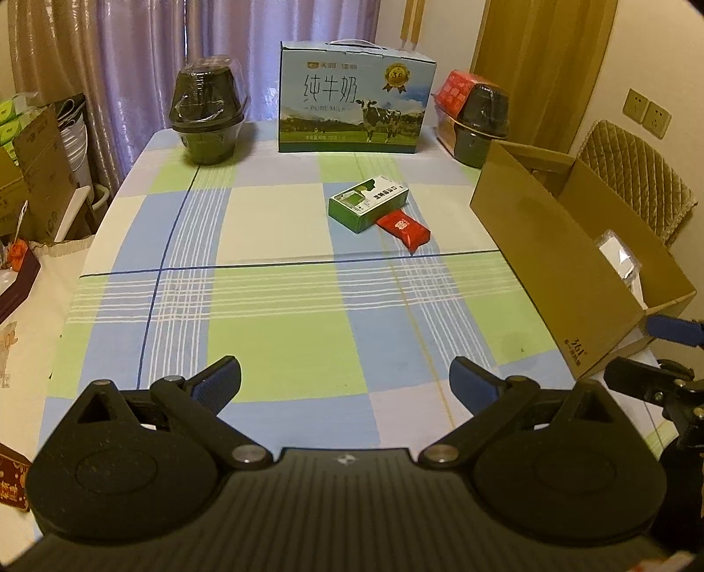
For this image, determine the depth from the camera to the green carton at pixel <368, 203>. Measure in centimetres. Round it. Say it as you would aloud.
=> Forty-three centimetres
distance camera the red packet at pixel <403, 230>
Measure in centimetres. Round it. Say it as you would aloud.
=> Forty-three centimetres
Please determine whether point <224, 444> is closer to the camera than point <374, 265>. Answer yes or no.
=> Yes
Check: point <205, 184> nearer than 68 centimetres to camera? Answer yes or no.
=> Yes
